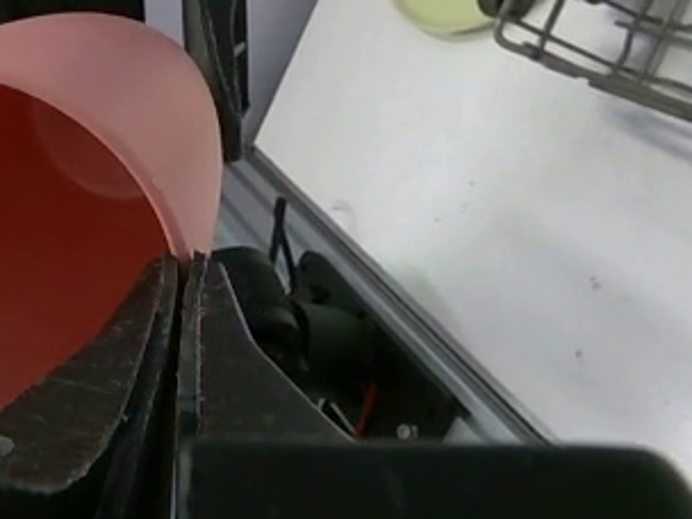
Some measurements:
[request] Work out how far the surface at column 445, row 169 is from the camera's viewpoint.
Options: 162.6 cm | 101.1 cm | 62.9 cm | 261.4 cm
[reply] 62.9 cm
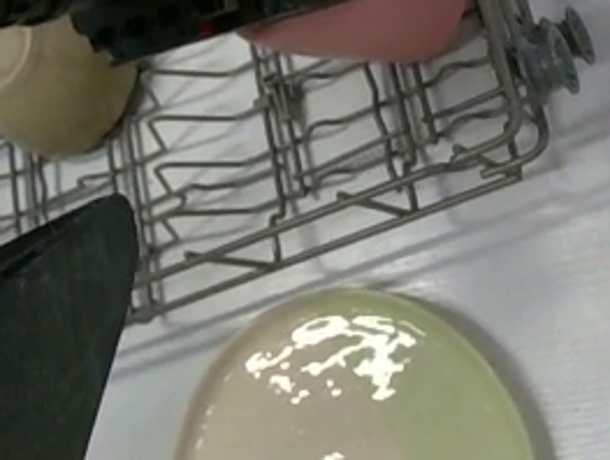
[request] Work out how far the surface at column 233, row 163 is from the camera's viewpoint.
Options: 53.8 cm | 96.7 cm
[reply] 53.8 cm
